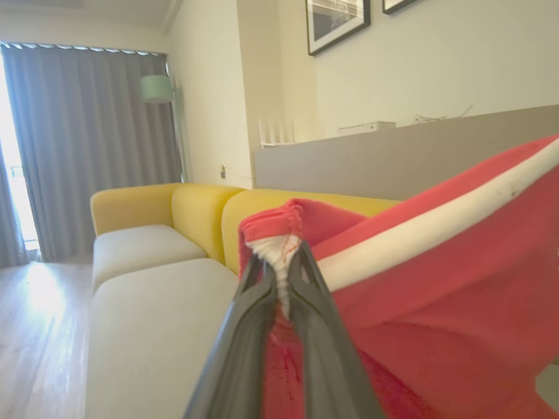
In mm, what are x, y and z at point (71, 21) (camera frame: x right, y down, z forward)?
(-2057, -1873, 2910)

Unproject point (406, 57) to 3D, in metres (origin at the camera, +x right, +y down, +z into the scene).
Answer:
(0.495, -0.597, 1.171)

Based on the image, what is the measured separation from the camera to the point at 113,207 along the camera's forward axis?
250.9cm

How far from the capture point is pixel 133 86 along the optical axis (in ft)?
10.664

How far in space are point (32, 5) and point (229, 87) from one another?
233.3 centimetres

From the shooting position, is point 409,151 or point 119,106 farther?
point 119,106

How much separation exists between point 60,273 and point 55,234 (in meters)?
0.652

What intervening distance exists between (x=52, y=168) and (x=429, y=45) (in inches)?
132.32

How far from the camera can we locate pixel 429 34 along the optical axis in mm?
1077

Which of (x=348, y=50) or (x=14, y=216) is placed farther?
(x=14, y=216)

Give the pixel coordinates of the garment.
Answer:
[468, 286]

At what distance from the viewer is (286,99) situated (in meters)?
1.930

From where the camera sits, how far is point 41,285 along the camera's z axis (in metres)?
2.251

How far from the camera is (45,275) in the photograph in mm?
2475

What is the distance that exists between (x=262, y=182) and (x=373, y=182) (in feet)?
2.891

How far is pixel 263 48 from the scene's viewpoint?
6.057 ft

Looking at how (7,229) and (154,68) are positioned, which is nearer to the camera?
(7,229)

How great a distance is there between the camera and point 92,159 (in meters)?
3.089
